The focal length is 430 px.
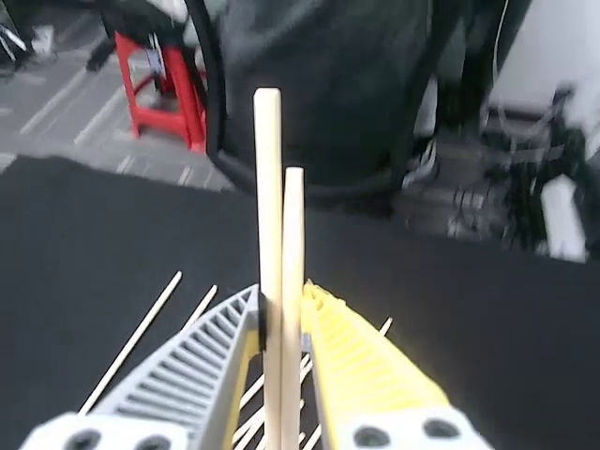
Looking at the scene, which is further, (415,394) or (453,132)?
(453,132)

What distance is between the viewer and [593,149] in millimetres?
1260

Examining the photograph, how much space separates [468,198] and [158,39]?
41.49 inches

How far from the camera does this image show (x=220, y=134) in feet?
3.017

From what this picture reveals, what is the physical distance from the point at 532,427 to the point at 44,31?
228.2 centimetres

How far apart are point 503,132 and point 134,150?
1346 mm

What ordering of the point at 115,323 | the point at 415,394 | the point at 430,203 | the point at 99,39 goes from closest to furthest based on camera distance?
1. the point at 415,394
2. the point at 115,323
3. the point at 430,203
4. the point at 99,39

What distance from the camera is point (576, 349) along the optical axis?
42.4 cm

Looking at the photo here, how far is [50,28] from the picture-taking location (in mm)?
1969

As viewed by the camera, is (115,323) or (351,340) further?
(115,323)

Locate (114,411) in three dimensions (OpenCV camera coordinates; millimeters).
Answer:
(-33, 36, 80)

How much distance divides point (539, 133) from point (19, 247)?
165.2 cm

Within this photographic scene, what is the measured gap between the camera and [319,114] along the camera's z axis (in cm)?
80.4

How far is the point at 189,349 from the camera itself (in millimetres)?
100

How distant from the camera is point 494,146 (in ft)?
5.032

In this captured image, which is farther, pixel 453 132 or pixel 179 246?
pixel 453 132

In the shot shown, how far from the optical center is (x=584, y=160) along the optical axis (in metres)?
1.277

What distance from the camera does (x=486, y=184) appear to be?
1.422m

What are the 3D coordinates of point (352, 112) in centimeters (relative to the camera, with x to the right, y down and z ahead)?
(11.8, -19.9, 79.5)

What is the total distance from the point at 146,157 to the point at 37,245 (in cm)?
109.7

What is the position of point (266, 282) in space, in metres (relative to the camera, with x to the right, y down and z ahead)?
(-0.007, 0.019, 0.131)

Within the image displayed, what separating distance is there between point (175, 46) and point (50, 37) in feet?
3.537

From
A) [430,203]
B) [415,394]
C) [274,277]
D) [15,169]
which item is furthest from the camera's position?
[430,203]
